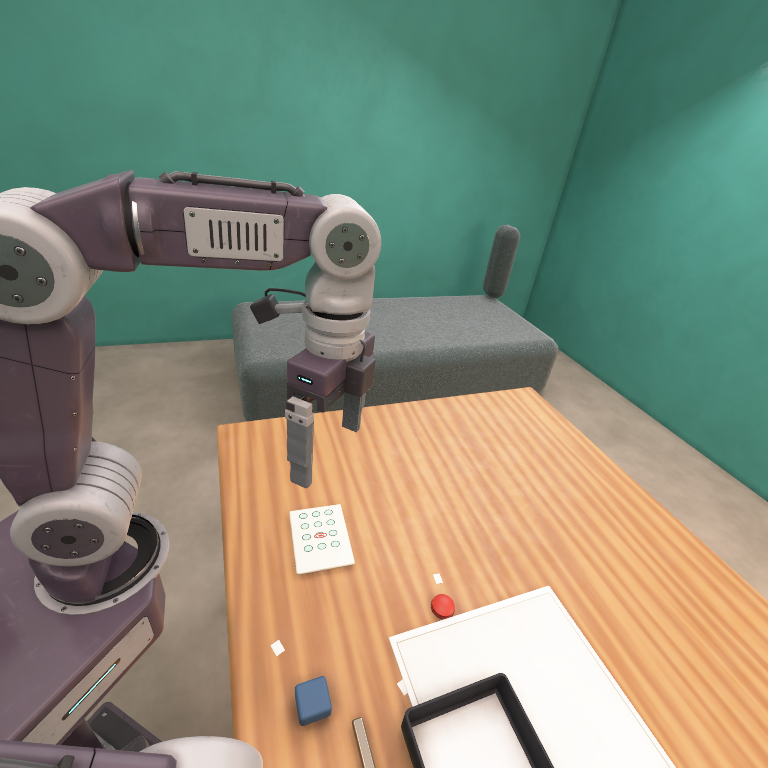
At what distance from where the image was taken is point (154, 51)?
7.098 feet

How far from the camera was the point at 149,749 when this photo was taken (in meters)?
0.191

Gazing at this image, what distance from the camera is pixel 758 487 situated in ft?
7.616

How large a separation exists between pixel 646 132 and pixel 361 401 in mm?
3198

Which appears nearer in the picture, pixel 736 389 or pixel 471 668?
pixel 471 668

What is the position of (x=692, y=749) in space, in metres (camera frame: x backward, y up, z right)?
(-0.676, -0.583, 0.492)

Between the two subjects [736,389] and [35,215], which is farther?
[736,389]

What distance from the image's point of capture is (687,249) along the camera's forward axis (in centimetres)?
254.9

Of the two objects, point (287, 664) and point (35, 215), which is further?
point (287, 664)

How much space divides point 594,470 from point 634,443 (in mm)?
1672

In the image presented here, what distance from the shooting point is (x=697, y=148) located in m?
2.443

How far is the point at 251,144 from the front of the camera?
2522 mm

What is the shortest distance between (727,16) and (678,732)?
10.637ft

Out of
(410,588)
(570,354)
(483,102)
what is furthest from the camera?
(570,354)

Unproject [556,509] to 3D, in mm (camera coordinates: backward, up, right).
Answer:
(-1075, -318, 437)

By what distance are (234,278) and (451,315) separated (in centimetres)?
150.8

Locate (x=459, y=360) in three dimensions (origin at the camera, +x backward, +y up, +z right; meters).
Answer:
(-2.484, 0.138, 0.442)

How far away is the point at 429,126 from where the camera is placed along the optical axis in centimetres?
280.4

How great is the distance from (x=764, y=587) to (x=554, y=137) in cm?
302.7

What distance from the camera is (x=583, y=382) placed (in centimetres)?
317.5

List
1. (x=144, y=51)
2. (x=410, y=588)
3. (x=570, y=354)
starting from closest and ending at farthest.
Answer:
(x=410, y=588) → (x=144, y=51) → (x=570, y=354)

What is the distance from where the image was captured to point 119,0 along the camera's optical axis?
2.027 m

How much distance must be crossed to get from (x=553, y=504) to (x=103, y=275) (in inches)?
111.94
